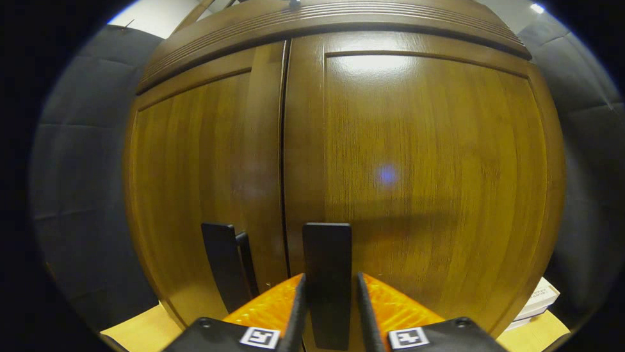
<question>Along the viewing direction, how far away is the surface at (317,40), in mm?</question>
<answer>150mm</answer>
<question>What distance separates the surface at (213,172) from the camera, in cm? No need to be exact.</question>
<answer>17cm</answer>
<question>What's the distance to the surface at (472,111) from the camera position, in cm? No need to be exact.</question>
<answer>12cm</answer>
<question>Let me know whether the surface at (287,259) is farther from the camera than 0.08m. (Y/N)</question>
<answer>Y</answer>
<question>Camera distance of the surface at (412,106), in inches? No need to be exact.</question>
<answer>5in</answer>
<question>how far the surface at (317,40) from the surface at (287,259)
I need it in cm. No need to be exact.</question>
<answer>22cm</answer>
